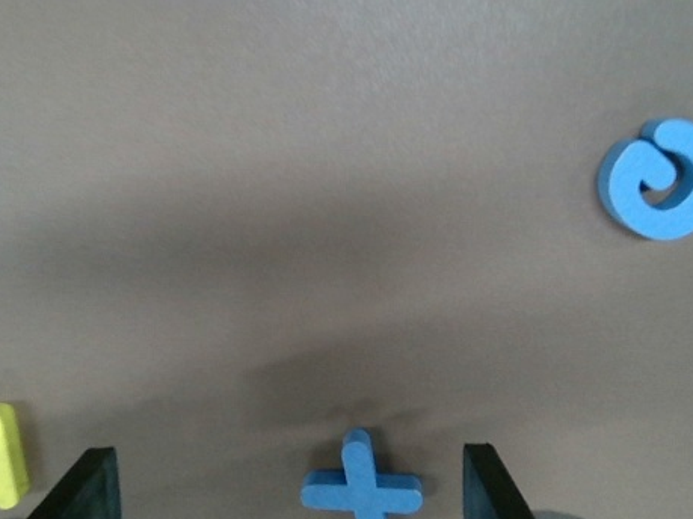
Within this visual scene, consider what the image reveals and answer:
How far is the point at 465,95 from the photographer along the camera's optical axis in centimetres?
16.2

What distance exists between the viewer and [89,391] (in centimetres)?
18.3

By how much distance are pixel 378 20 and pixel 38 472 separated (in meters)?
0.177

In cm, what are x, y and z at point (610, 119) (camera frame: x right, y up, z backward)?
(7.4, 3.9, -16.3)

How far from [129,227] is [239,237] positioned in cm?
3.3

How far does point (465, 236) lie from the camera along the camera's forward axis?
0.171 m

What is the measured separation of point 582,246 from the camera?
0.563 ft

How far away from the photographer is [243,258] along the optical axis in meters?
0.173

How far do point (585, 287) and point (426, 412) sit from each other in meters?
0.061

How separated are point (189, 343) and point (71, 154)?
0.216 ft

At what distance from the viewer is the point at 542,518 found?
192 mm

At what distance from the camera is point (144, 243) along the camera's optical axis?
6.77 inches

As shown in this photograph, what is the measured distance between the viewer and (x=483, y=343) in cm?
17.9

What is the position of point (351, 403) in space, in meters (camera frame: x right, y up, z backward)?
(0.001, -0.045, -0.183)

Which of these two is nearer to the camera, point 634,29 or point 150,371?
point 634,29

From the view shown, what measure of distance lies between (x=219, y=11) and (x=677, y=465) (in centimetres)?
19.5

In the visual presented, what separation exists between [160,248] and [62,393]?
5.8 centimetres

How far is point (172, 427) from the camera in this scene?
0.609 feet

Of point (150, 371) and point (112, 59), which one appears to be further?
point (150, 371)

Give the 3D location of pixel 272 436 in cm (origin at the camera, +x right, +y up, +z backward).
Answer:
(-2.4, -5.6, -18.6)

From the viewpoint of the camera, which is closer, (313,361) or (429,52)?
(429,52)
